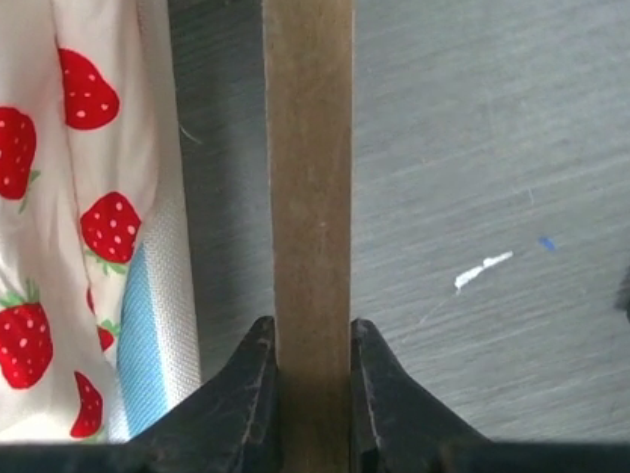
Input: Find which of the surface at (310,46) and the surface at (481,322) lies farther from the camera.
Output: The surface at (481,322)
Input: Pick the farther one: the surface at (605,390) or the surface at (247,163).
Output: The surface at (605,390)
Input: How far off is the surface at (407,185) from the surface at (307,387)?
Output: 159 mm
Input: Identify the one closer to the camera: the surface at (307,387) or the surface at (407,185).
Output: The surface at (307,387)
Input: How far back from the lens is the surface at (346,62)?
Output: 99 mm
Input: What's the spatial distance between the surface at (247,163) and the surface at (346,62)?
Output: 160 mm
